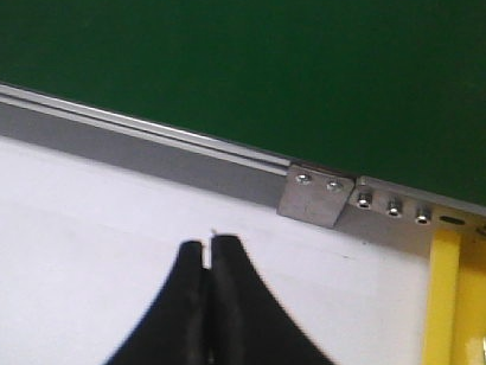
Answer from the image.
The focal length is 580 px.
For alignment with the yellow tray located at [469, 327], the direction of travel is right.
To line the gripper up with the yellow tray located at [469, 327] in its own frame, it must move 14.3 centimeters down.
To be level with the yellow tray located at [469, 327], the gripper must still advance 16.2 centimeters.
